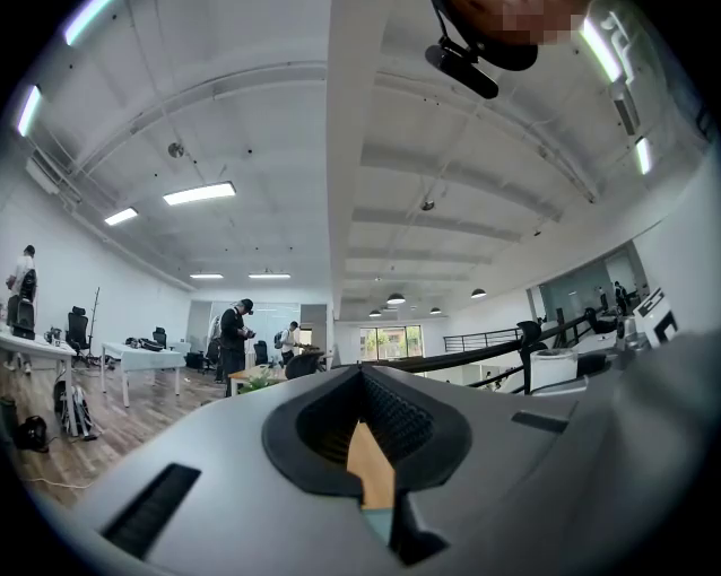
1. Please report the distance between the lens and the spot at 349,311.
7.22 m
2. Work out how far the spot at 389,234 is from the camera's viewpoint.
4.36 m
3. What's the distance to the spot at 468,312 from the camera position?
6.46 m
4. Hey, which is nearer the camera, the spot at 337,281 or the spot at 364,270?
the spot at 337,281
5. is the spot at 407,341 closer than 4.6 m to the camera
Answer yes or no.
no
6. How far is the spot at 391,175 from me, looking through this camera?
2.68 m
